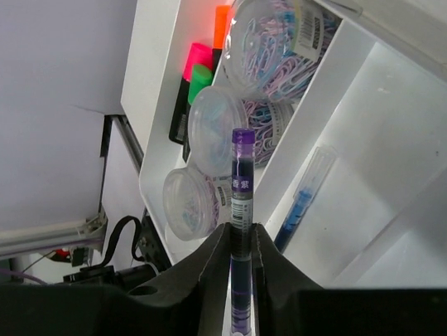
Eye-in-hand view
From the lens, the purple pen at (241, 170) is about 13 cm away.
